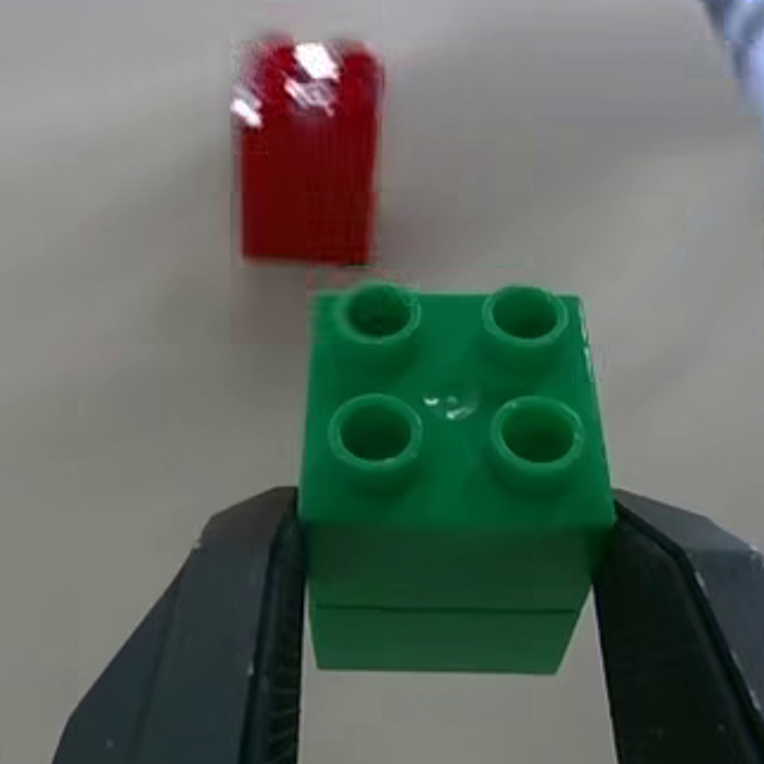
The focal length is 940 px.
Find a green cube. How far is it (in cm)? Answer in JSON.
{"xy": [456, 444], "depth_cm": 9.5}
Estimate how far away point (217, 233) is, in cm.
22.8
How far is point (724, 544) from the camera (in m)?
0.079
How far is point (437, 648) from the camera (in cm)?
11.1
